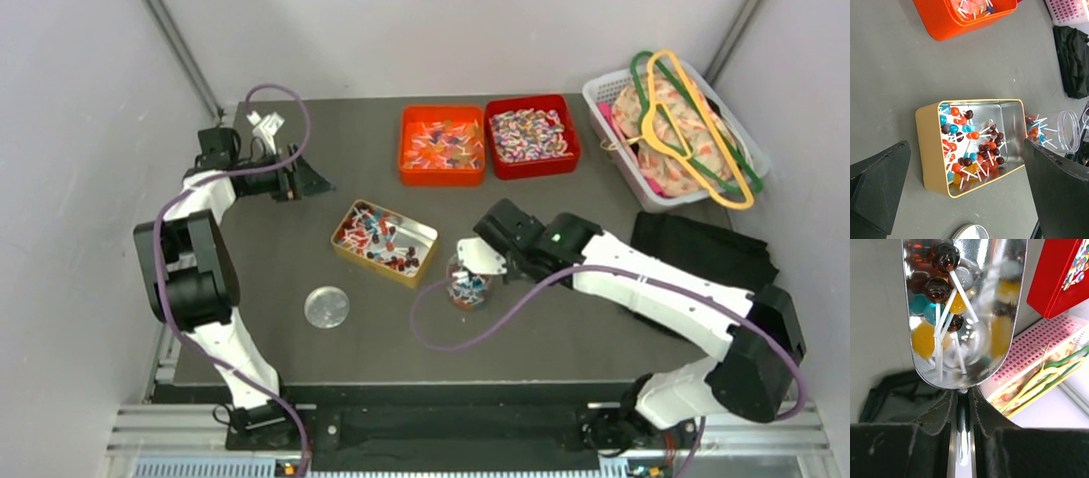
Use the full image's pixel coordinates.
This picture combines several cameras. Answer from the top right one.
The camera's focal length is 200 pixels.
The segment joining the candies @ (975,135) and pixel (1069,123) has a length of 21.6 cm.
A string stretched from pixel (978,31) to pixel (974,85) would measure 11.0 cm.
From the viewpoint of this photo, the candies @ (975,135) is 31.6 cm away.
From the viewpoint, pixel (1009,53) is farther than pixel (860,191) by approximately 35.9 cm.
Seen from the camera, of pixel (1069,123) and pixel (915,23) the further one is pixel (1069,123).
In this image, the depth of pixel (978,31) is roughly 36.7 cm.
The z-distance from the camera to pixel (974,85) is 34.3 cm.
